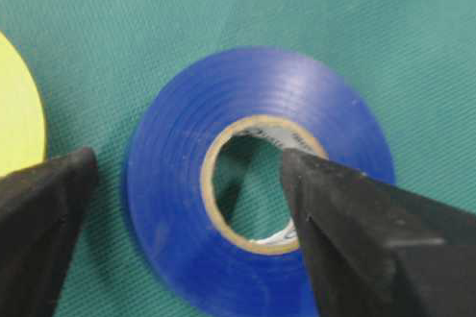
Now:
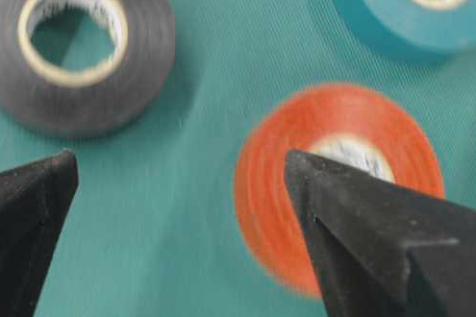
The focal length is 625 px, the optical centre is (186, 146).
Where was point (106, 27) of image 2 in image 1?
out of view
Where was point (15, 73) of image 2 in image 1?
out of view
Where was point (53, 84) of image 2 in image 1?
out of view
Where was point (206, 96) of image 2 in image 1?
out of view
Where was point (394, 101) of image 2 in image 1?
out of view
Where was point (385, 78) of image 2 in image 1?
out of view
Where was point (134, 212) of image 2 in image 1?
out of view
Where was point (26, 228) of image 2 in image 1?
on the gripper
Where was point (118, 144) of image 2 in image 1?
out of view
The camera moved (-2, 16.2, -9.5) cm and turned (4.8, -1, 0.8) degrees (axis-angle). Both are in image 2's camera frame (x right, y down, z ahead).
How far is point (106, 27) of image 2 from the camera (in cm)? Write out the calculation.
Match in image 1: out of view, so can't triangulate
Estimated depth ≈ 23.5 cm
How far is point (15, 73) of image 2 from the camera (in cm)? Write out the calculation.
Match in image 1: out of view, so can't triangulate
Estimated depth ≈ 20.7 cm
